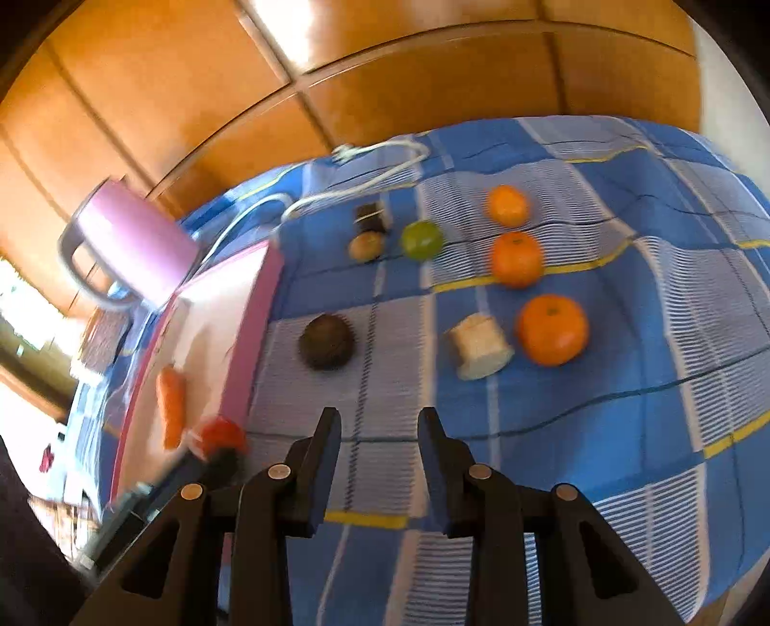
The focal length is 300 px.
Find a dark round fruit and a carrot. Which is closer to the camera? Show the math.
Dark round fruit: pixel (327, 342), depth ≈ 19.4 cm
Carrot: pixel (169, 383), depth ≈ 23.3 cm
Comparison: 19.4 < 23.3
Answer: dark round fruit
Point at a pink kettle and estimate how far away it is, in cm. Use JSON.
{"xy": [137, 244], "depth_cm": 31.3}
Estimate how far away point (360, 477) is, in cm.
15.2
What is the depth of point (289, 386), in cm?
20.8
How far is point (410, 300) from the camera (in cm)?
21.3
